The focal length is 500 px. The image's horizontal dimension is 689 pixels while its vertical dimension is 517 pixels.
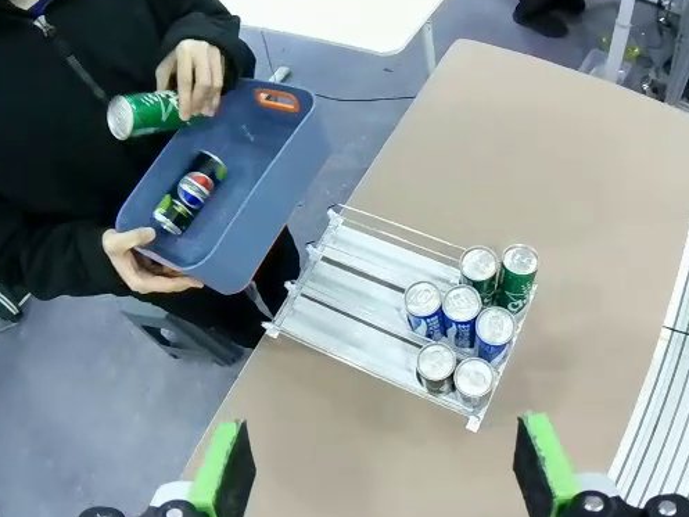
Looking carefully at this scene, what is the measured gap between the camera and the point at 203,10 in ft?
2.346

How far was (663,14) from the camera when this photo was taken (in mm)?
2064

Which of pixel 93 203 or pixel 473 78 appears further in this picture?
pixel 473 78

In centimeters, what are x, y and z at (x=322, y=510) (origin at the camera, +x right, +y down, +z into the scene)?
(-3.9, 38.2, 69.1)

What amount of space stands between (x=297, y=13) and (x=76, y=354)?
168.4cm

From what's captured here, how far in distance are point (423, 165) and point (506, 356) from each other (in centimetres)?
39.4

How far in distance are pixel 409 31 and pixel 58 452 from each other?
2.060m

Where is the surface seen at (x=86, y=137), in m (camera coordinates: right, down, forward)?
(-0.361, -0.168, 0.618)

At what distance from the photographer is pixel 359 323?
31.61 inches

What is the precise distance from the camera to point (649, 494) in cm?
68.2

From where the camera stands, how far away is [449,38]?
7.440 ft

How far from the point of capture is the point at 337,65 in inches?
93.65

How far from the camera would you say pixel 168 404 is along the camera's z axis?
5.847ft

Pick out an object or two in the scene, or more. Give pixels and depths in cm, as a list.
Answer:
- Pepsi can (189, 194): 65.5 cm

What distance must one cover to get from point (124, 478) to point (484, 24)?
8.666ft

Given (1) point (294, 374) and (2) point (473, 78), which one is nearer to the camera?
(1) point (294, 374)

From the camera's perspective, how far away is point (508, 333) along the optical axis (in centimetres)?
60.8

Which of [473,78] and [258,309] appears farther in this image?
[258,309]
